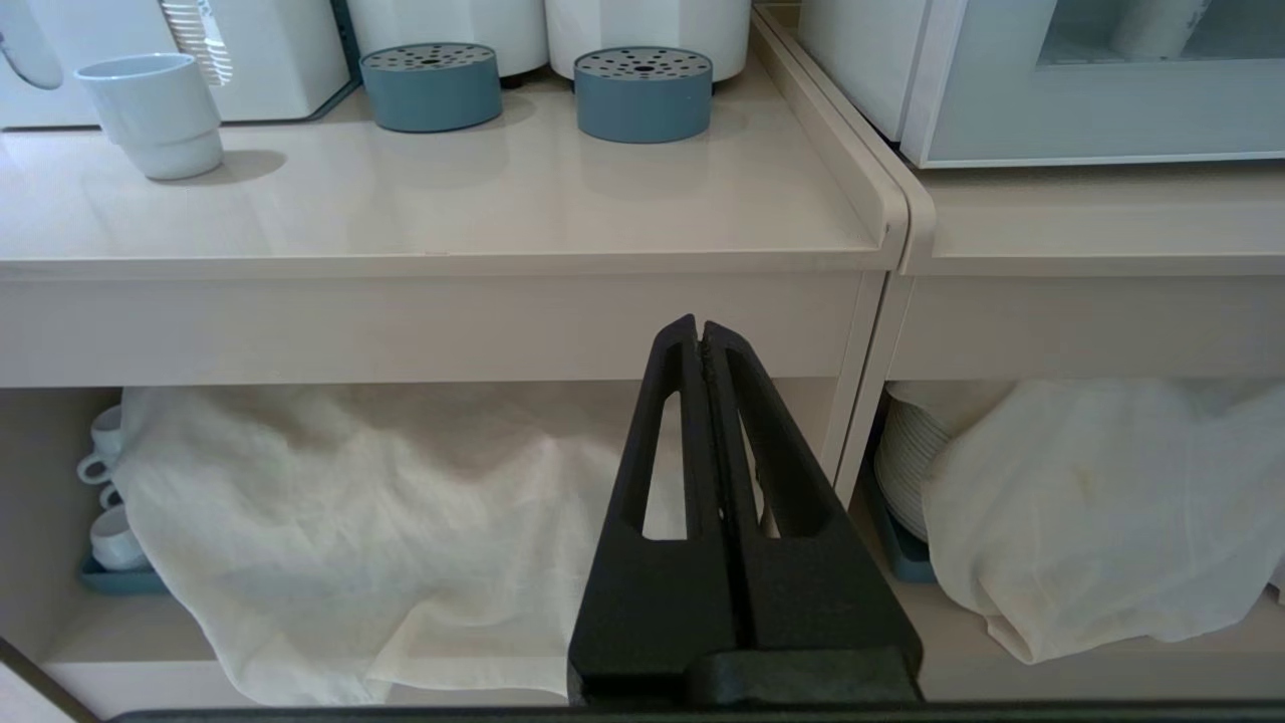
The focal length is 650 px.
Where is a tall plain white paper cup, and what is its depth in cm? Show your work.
Location: (149, 91)
Edge pixels: (129, 56), (189, 176)
Size in the image = sqrt((189 - 129)^2 + (176 - 56)^2) = 134 px
Actual size: about 9.8 cm
Distance from the camera = focal length * actual size / size in the image = 650 * 9.8 / 134 = 47.5 cm
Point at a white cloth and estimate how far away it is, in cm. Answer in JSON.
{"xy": [367, 518], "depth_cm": 68.8}
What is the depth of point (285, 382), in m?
0.45
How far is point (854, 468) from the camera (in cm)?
52.0
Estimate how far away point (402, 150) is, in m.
0.54
